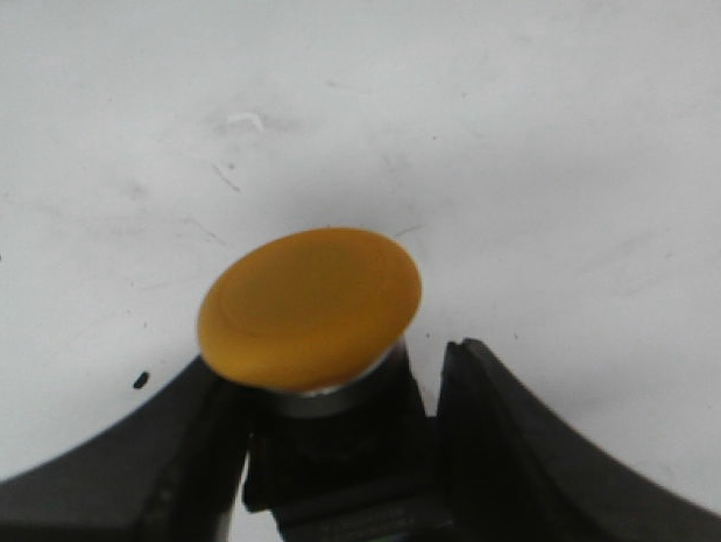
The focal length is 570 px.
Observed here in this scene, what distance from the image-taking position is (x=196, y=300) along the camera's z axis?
0.183 m

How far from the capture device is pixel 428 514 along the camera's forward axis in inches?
4.26

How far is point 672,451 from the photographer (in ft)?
0.627

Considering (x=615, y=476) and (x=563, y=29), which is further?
(x=563, y=29)

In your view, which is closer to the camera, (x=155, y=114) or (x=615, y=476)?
(x=615, y=476)

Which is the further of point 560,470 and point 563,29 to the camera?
point 563,29

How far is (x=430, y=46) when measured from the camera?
0.184 metres

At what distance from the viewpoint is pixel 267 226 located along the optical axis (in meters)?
0.184

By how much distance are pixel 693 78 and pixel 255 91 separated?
14.4 centimetres

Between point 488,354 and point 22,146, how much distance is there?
0.517 feet

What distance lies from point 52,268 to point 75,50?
69 millimetres

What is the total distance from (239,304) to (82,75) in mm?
123

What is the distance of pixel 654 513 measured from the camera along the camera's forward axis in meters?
0.066

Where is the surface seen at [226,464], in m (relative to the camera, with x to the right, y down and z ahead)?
(-0.022, 0.032, 0.096)

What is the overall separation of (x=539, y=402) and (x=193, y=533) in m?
0.055

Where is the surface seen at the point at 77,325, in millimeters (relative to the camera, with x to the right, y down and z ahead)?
(-89, 17, 181)

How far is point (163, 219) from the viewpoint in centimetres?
18.2

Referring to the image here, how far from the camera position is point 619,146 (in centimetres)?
18.8

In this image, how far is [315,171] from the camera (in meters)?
0.184

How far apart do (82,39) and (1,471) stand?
0.137m

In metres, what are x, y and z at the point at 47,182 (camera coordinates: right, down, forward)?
(-0.098, -0.028, 0.179)
